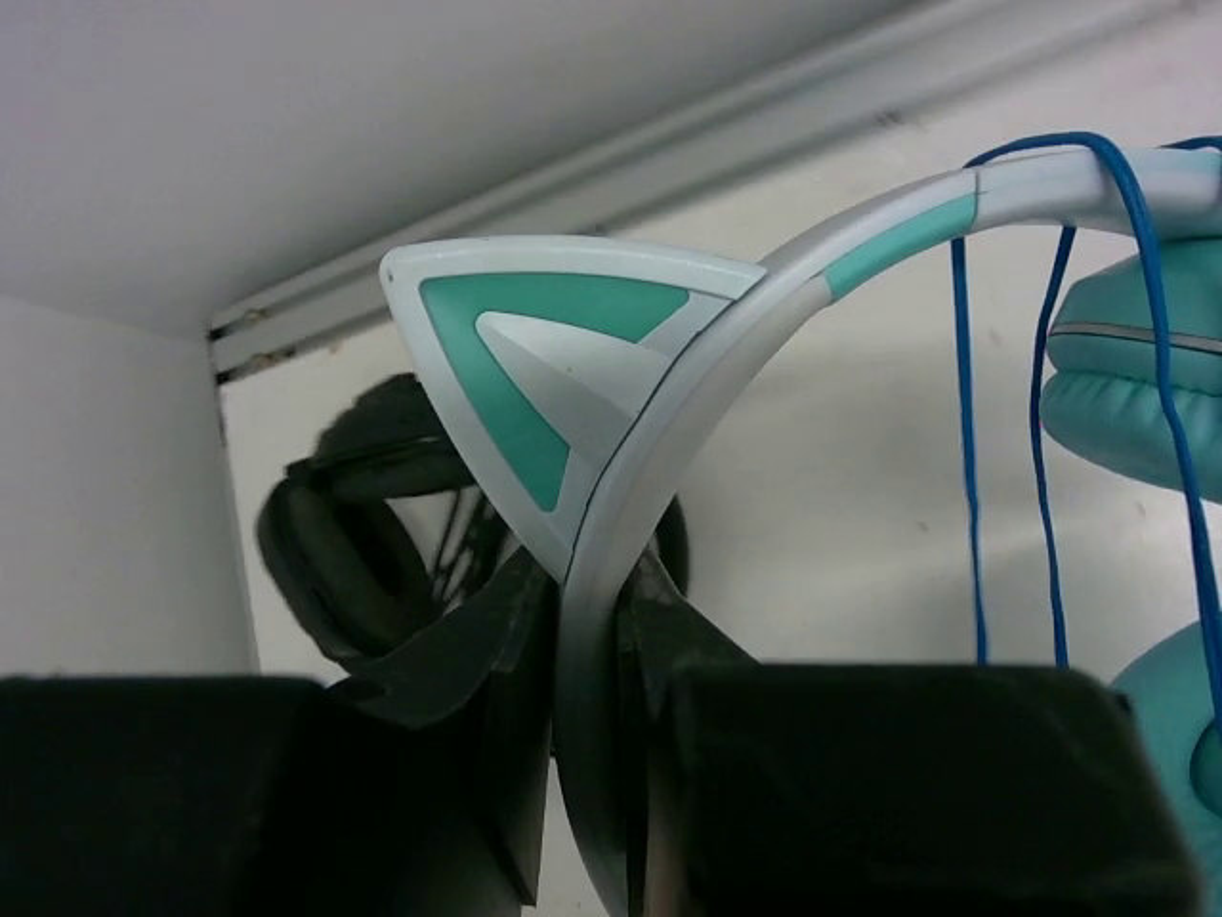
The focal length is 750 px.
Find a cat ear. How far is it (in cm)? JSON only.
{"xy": [537, 365], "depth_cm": 10.8}
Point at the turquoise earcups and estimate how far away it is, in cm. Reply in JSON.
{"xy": [1146, 383], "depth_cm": 12.0}
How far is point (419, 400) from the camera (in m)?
0.317
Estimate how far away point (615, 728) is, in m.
0.113
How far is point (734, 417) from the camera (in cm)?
33.3
